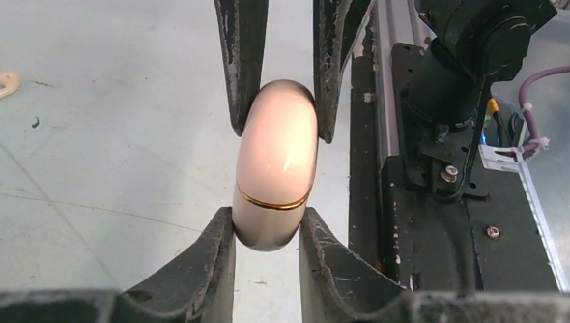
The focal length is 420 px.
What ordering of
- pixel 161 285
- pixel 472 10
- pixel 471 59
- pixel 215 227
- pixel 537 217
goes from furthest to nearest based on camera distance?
pixel 537 217 > pixel 471 59 > pixel 472 10 > pixel 215 227 > pixel 161 285

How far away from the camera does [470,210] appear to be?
32.8cm

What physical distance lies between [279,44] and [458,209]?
242 mm

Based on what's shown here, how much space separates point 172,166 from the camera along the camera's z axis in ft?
1.033

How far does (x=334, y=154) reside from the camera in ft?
1.148

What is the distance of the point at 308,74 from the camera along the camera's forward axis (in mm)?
416

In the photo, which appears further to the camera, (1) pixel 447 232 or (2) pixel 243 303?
(1) pixel 447 232

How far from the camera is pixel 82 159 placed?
30.6 centimetres

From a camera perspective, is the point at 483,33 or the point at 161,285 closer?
the point at 161,285

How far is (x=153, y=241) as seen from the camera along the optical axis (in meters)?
0.272

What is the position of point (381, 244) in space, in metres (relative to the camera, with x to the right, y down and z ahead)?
(0.072, 0.062, 0.314)

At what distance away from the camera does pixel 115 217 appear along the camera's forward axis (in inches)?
11.00

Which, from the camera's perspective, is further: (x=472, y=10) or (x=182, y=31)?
(x=182, y=31)

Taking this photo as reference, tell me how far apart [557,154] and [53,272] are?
43.2 centimetres

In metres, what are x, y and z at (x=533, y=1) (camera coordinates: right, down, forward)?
(0.165, -0.106, 0.276)

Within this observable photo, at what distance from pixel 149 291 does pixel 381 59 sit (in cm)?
41.6

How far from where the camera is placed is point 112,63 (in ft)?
1.242

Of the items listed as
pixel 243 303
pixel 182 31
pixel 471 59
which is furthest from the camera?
pixel 182 31

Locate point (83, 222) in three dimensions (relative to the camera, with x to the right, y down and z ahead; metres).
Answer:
(-0.134, 0.041, 0.273)

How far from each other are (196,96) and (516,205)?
0.934 ft

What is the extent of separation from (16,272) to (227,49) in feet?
0.694

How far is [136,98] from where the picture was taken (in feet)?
1.167
